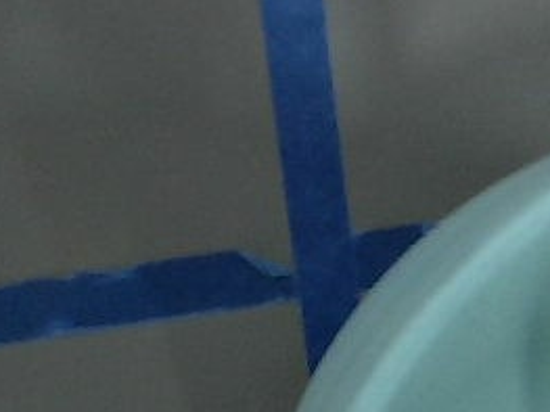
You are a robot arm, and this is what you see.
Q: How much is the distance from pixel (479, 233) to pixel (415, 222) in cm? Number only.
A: 2.1
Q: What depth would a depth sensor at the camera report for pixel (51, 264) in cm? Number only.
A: 15.1
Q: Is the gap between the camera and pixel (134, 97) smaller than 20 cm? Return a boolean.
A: True
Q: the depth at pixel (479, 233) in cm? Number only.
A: 14.0
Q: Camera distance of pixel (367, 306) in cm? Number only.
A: 15.5
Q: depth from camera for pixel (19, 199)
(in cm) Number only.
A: 14.9
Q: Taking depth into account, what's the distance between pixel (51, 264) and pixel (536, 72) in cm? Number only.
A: 8.4
